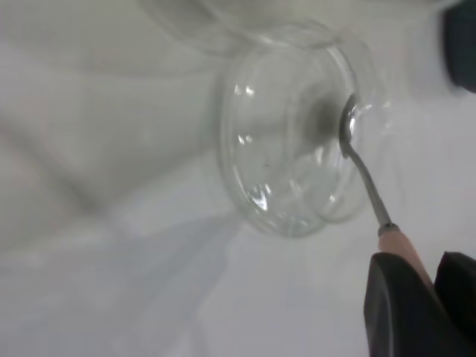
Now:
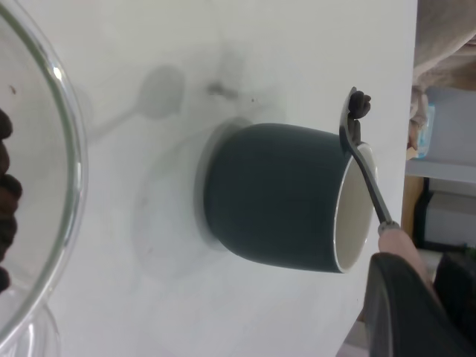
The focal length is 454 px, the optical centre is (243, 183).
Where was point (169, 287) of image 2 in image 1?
[426, 124]
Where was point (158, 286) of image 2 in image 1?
[419, 120]
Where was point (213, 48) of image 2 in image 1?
out of view
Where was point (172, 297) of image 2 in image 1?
[429, 135]
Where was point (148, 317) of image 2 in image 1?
[415, 148]
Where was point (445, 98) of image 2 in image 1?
out of view
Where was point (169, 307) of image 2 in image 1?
[427, 144]
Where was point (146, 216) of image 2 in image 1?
[410, 49]
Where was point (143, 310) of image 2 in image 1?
[412, 139]
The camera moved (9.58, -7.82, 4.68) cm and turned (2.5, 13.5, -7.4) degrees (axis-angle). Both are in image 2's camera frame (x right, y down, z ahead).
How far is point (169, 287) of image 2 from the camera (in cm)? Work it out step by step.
Match in image 1: (426, 124)
Lens distortion: small
With the camera's turn undone = (426, 124) rotated by (-2.5, -13.5, 7.4) degrees = (315, 163)
Disparity in x = 315 - 169 = 146 px
Pixels from centre = 315 - 243 = 72 px
Depth = (focal length * move right - pixels from centre * move ahead) / disparity = (454 * 9.58 - 72 * 4.68) / 146 = (4349.32 - 336.96) / 146 = 4012.36 / 146 = 27.5 cm
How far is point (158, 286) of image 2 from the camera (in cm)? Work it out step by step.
Match in image 1: (419, 120)
Lens distortion: small
With the camera's turn undone = (419, 120) rotated by (-2.5, -13.5, 7.4) degrees = (309, 158)
Disparity in x = 309 - 158 = 151 px
Pixels from centre = 309 - 243 = 66 px
Depth = (focal length * move right - pixels from centre * move ahead) / disparity = (454 * 9.58 - 66 * 4.68) / 151 = (4349.32 - 308.88) / 151 = 4040.44 / 151 = 26.8 cm
